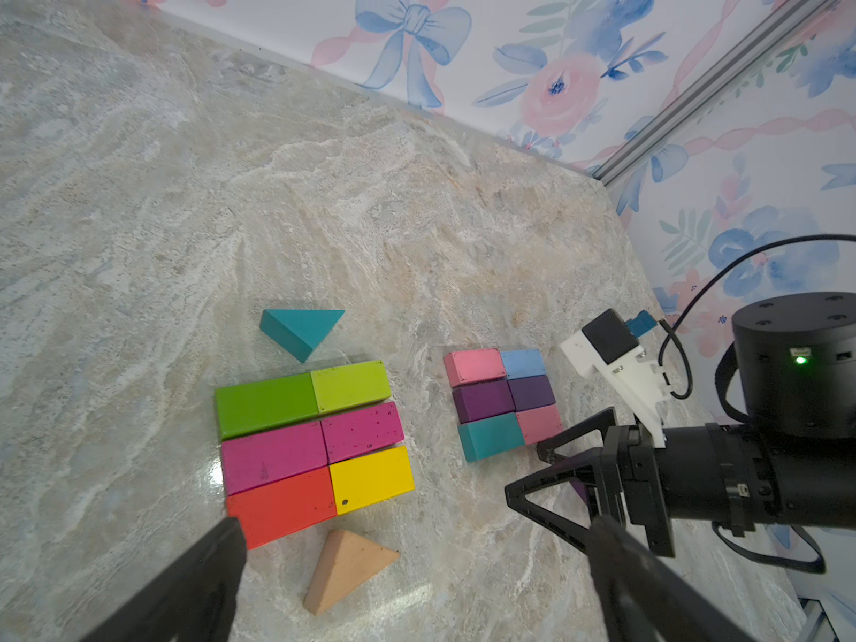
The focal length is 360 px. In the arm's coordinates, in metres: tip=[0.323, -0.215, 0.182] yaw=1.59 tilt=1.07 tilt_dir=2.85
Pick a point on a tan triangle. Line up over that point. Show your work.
Tan triangle: pixel (353, 558)
Going straight down, the gripper lands at: (286, 539)
Error right in the picture: about 0.035 m
Error up in the picture: about -0.010 m
Picture right, in the arm's axes = (cos(yaw), sin(yaw)) = (cos(1.59), sin(1.59)) = (-0.019, 1.000)
Picture up, in the arm's axes = (-sin(yaw), cos(yaw)) = (-1.000, -0.019)
Move = error right * picture right + error up * picture up = 0.035 * (-0.019, 1.000) + (-0.010) * (-1.000, -0.019) = (0.009, 0.035) m
Target = tip + move = (0.323, -0.215) + (0.009, 0.035) = (0.332, -0.180) m
Length of the move = sqrt(0.009^2 + 0.035^2) = 0.036 m
Lined up to begin with (within 0.02 m)? 0.036 >= 0.02, so no
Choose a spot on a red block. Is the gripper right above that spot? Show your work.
Red block: pixel (289, 504)
Going straight down, the gripper lands at: (286, 539)
Error right in the picture: about -0.004 m
Error up in the picture: about 0.017 m
Picture right, in the arm's axes = (cos(yaw), sin(yaw)) = (cos(1.59), sin(1.59)) = (-0.019, 1.000)
Picture up, in the arm's axes = (-sin(yaw), cos(yaw)) = (-1.000, -0.019)
Move = error right * picture right + error up * picture up = -0.004 * (-0.019, 1.000) + 0.017 * (-1.000, -0.019) = (-0.017, -0.004) m
Target = tip + move = (0.323, -0.215) + (-0.017, -0.004) = (0.306, -0.219) m
Length of the move = sqrt((-0.017)^2 + (-0.004)^2) = 0.017 m
Lined up (within 0.02 m)? 0.017 < 0.02, so yes
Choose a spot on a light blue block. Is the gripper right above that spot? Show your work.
Light blue block: pixel (524, 364)
Going straight down, the gripper lands at: (286, 539)
Error right in the picture: about 0.212 m
Error up in the picture: about 0.150 m
Picture right, in the arm's axes = (cos(yaw), sin(yaw)) = (cos(1.59), sin(1.59)) = (-0.019, 1.000)
Picture up, in the arm's axes = (-sin(yaw), cos(yaw)) = (-1.000, -0.019)
Move = error right * picture right + error up * picture up = 0.212 * (-0.019, 1.000) + 0.150 * (-1.000, -0.019) = (-0.154, 0.209) m
Target = tip + move = (0.323, -0.215) + (-0.154, 0.209) = (0.169, -0.006) m
Length of the move = sqrt((-0.154)^2 + 0.209^2) = 0.260 m
Lined up (within 0.02 m)? 0.260 >= 0.02, so no
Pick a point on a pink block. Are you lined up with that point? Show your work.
Pink block: pixel (271, 456)
Going straight down, the gripper lands at: (286, 539)
Error right in the picture: about -0.019 m
Error up in the picture: about 0.042 m
Picture right, in the arm's axes = (cos(yaw), sin(yaw)) = (cos(1.59), sin(1.59)) = (-0.019, 1.000)
Picture up, in the arm's axes = (-sin(yaw), cos(yaw)) = (-1.000, -0.019)
Move = error right * picture right + error up * picture up = -0.019 * (-0.019, 1.000) + 0.042 * (-1.000, -0.019) = (-0.042, -0.020) m
Target = tip + move = (0.323, -0.215) + (-0.042, -0.020) = (0.281, -0.235) m
Length of the move = sqrt((-0.042)^2 + (-0.020)^2) = 0.047 m
Lined up (within 0.02 m)? 0.047 >= 0.02, so no
